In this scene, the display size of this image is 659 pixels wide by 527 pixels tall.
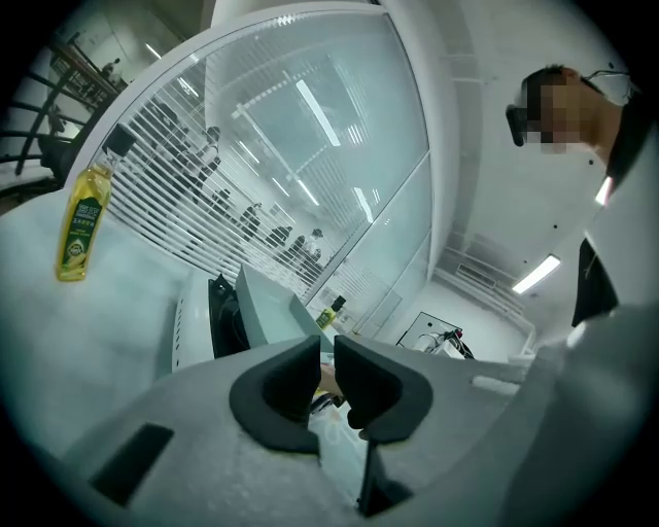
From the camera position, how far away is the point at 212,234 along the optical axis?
0.449m

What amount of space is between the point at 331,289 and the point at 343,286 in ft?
0.383

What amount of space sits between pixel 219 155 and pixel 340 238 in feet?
2.143

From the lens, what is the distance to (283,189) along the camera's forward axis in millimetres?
551

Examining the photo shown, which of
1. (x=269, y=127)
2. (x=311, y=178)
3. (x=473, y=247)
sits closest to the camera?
(x=269, y=127)

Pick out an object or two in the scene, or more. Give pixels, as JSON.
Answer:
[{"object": "bottle", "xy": [80, 222]}, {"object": "pan", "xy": [263, 309]}]

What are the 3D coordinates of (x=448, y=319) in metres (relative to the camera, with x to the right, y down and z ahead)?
(2.553, 1.279, 2.788)

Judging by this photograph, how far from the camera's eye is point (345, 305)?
47.07 inches

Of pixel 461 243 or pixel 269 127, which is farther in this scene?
pixel 461 243

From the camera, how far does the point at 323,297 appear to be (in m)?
0.966

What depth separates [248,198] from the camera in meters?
0.485

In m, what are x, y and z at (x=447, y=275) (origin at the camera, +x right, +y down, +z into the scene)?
(2.589, 0.321, 2.978)

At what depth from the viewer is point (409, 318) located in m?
3.193

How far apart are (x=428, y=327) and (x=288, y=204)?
3337 millimetres

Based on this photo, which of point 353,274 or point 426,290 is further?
point 426,290

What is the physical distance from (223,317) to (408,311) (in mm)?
3797

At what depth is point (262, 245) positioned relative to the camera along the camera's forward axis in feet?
1.930

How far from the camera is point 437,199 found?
1.472 meters
